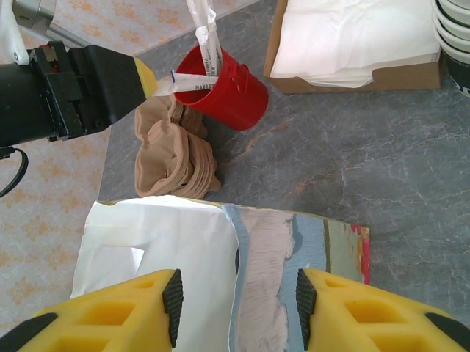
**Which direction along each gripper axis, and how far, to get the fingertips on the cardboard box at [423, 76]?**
right 7.7 inches; up 1.3 inches; forward 9.8 inches

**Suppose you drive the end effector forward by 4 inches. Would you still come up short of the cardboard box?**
yes

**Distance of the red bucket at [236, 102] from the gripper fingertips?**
~13.5 inches

